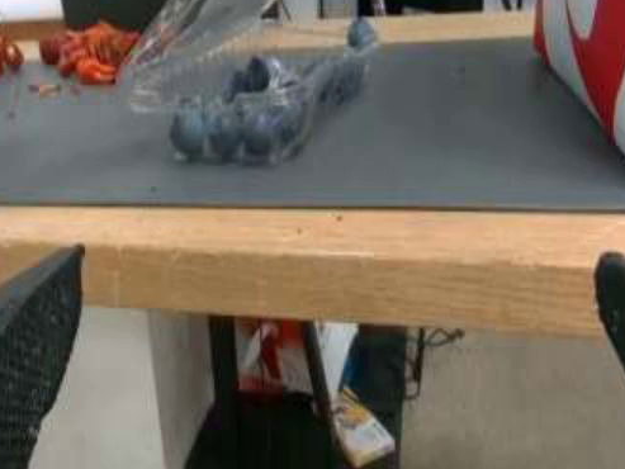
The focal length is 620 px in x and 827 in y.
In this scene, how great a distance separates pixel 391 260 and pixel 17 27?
86.5 centimetres

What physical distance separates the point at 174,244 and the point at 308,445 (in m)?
1.110

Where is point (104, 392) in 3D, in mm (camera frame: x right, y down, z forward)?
(-395, 227, 1147)

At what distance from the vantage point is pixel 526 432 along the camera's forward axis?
55.76 inches

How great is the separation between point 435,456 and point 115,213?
1208 millimetres

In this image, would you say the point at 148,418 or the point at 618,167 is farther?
the point at 148,418

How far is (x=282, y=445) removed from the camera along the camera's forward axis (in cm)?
130.3

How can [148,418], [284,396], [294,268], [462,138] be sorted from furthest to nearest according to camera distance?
[284,396]
[148,418]
[462,138]
[294,268]

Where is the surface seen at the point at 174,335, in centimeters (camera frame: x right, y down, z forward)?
(-27.2, 15.2, 119.8)

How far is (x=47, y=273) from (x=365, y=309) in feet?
0.450

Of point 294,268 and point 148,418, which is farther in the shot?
point 148,418

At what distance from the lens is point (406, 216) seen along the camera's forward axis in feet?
0.813

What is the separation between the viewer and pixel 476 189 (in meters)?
0.263

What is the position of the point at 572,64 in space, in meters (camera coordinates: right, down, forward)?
(0.149, -0.073, 0.361)

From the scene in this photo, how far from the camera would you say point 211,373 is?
137.8 centimetres

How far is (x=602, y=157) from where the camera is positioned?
0.291 metres

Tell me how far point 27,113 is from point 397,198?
322mm

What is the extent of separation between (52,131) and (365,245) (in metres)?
0.261

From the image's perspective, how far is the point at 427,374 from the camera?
5.261 feet

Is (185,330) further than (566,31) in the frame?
Yes

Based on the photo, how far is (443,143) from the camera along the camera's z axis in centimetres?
32.3

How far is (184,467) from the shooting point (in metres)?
1.252

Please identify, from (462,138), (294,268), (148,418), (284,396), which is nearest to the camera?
(294,268)
